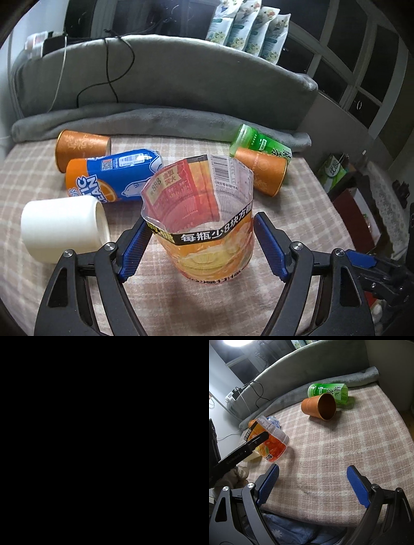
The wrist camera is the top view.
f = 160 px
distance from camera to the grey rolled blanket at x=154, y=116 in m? 0.281
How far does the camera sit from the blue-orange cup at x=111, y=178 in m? 0.154
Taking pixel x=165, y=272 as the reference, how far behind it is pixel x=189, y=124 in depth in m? 0.157
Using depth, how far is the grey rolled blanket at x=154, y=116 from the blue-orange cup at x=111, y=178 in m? 0.170
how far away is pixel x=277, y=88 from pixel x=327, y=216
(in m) 0.309
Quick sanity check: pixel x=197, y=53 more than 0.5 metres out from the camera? No.
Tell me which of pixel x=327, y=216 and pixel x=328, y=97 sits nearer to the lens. pixel x=327, y=216
